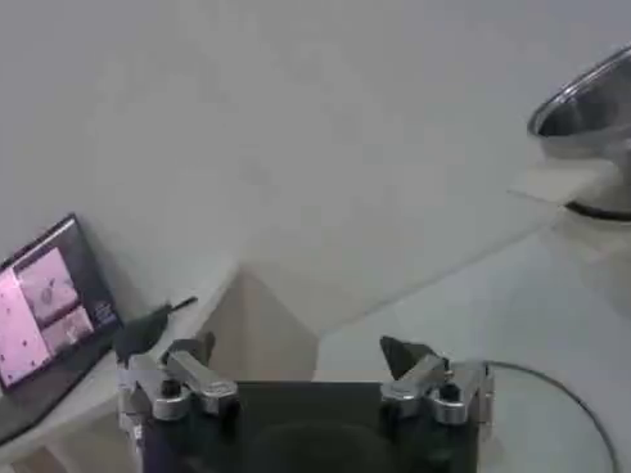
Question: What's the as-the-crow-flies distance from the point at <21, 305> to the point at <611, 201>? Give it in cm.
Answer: About 97.7 cm.

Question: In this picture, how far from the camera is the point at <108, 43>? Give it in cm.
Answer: I'd estimate 68.2 cm.

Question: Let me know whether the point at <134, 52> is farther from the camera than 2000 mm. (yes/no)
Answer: no

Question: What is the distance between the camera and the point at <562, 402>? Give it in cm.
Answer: Somewhere near 40.9 cm.

